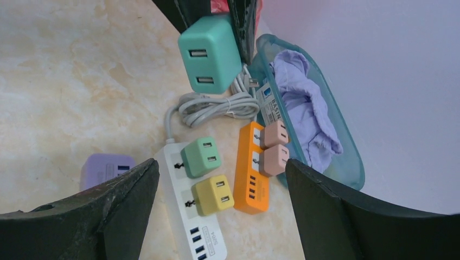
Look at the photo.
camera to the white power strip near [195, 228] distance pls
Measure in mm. The white power strip near [195, 228] is at a depth of 279 mm.
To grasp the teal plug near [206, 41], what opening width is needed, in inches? The teal plug near [206, 41] has a width of 1.5 in.
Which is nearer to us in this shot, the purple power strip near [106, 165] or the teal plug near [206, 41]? Of the purple power strip near [106, 165] and the teal plug near [206, 41], the camera is closer to the teal plug.
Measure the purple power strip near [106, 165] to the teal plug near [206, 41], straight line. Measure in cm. The distance from the purple power strip near [106, 165] to the teal plug near [206, 41] is 18.6 cm.
